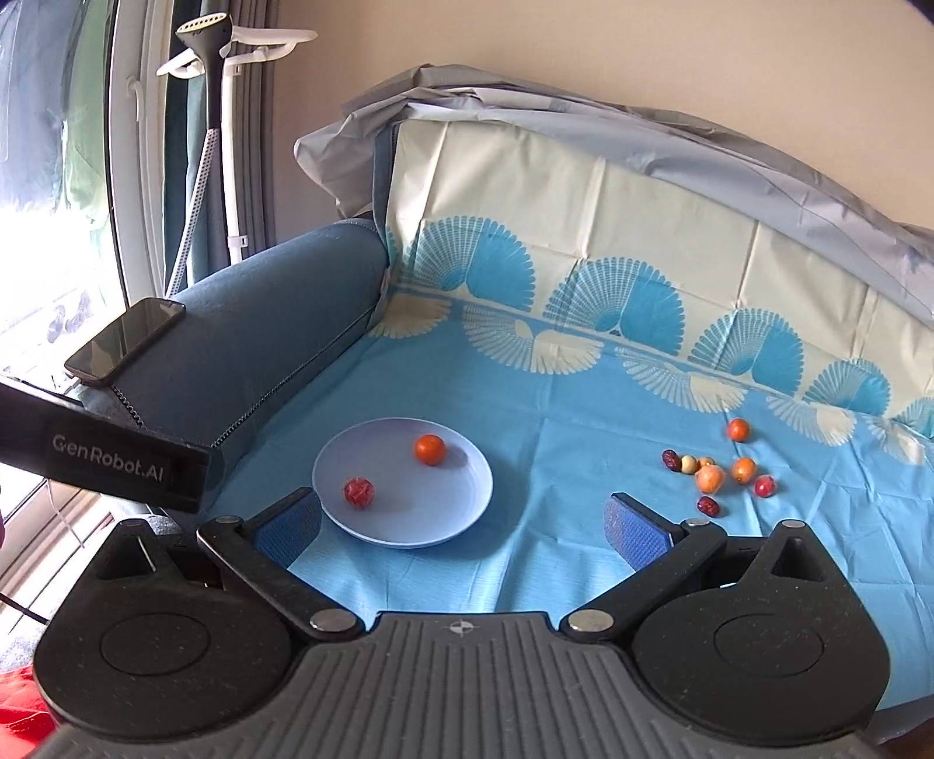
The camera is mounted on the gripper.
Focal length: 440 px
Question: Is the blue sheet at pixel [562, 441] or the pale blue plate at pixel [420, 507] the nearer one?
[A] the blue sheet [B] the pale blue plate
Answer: B

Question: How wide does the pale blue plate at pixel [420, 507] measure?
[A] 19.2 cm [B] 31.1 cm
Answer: A

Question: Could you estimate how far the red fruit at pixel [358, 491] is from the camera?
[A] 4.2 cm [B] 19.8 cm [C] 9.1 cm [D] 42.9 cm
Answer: D

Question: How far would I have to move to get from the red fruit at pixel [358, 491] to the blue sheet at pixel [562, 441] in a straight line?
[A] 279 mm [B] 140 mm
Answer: A

